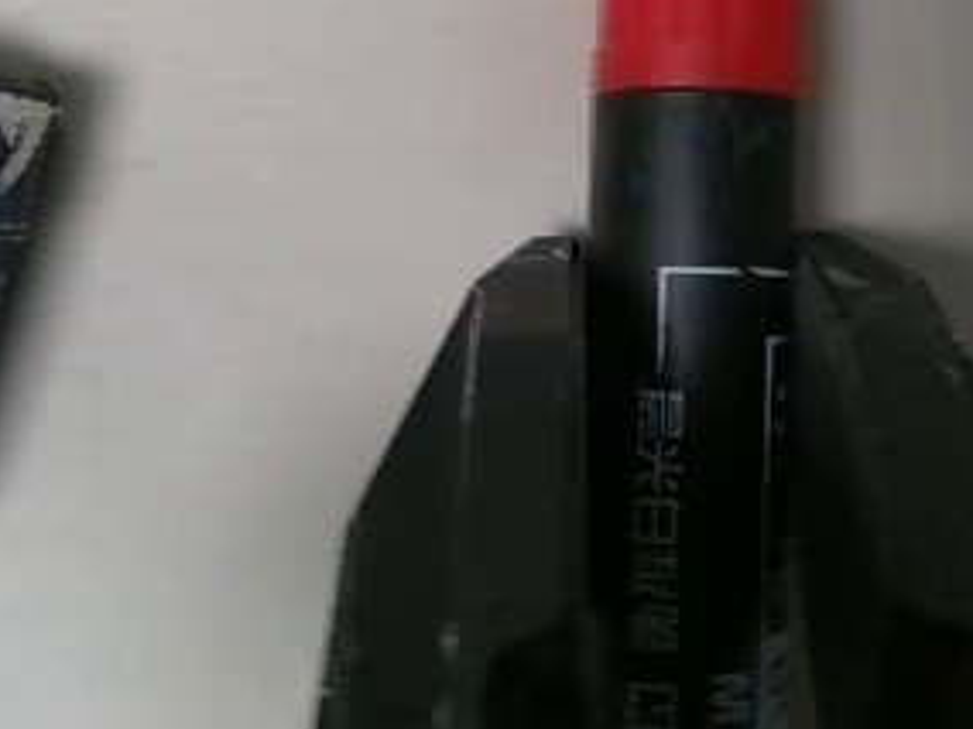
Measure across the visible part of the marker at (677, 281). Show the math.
Actual span ≈ 1.6 cm
Opposite edges: (591, 279), (790, 285)
Span in the image = √((790 - 591)² + (285 - 279)²) = 199 px
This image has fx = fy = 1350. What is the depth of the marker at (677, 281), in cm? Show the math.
Depth = focal length × actual span / span in the image = 1350 × 1.6 / 199 = 10.9 cm
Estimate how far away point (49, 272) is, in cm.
12.3
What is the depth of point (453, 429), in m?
0.093
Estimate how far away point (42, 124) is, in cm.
11.8
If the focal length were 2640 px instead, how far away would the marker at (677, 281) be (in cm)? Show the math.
Depth = focal length × actual span / span in the image = 2640 × 1.6 / 199 = 21.2 cm
